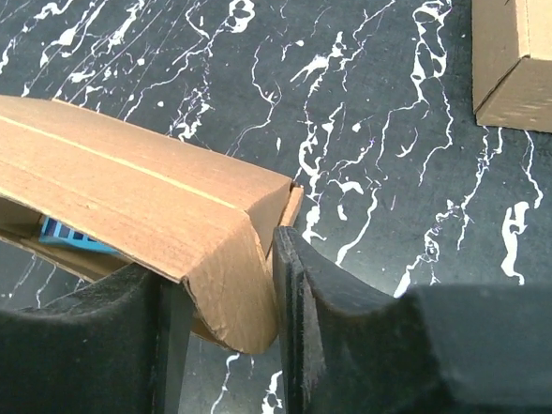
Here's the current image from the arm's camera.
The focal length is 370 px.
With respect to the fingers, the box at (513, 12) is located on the right.
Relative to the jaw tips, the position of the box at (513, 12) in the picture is higher.
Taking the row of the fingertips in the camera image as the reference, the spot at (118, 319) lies below it.
